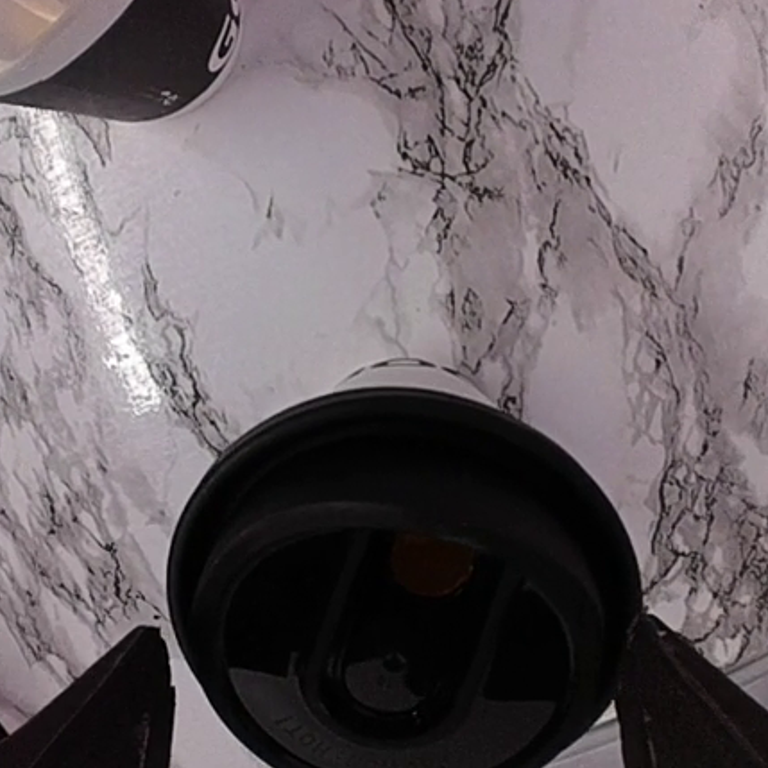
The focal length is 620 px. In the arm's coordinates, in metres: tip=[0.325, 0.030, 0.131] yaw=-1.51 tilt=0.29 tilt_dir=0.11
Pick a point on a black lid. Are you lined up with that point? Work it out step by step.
Black lid: pixel (407, 580)
Spot straight below the gripper: (396, 665)
Gap right in the image ≈ 0.002 m
Gap up in the image ≈ 0.015 m
Image right, in the arm's axes = (cos(yaw), sin(yaw)) = (cos(-1.51), sin(-1.51)) = (0.061, -0.998)
Image up, in the arm's axes = (-sin(yaw), cos(yaw)) = (0.998, 0.061)
Move = gap right × image right + gap up × image up = 0.002 × (0.061, -0.998) + 0.015 × (0.998, 0.061) = (0.015, -0.001) m
Target = tip + move = (0.325, 0.030) + (0.015, -0.001) = (0.340, 0.029) m
Length of the move = √(0.015² + (-0.001)²) = 0.015 m
Lined up (within 0.02 m)? 0.015 < 0.02, so yes
